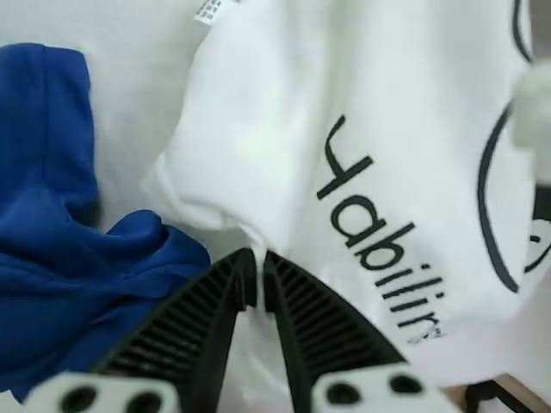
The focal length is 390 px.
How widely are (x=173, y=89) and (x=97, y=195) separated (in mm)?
69

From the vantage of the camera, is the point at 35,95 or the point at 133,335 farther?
the point at 35,95

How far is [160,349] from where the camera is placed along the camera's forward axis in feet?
0.282

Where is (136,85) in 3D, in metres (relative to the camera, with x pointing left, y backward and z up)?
(0.066, -0.187, 0.058)

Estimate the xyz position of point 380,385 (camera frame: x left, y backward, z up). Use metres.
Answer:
(-0.020, -0.073, -0.033)

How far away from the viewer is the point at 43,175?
0.168 m

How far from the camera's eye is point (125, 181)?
200 mm

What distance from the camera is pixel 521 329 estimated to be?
19.3 cm

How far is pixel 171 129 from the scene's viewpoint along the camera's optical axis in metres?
0.190

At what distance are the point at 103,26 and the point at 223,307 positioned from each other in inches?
5.94

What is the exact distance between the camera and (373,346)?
3.42 inches

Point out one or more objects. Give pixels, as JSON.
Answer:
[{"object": "white shirt", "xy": [344, 129]}]

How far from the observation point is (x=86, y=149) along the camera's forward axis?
18.6cm

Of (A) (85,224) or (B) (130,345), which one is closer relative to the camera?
(B) (130,345)

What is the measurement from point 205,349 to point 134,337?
0.016 meters

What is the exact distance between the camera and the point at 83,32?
18.3 centimetres

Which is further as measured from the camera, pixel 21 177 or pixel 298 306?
pixel 21 177

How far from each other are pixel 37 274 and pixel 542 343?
0.231m
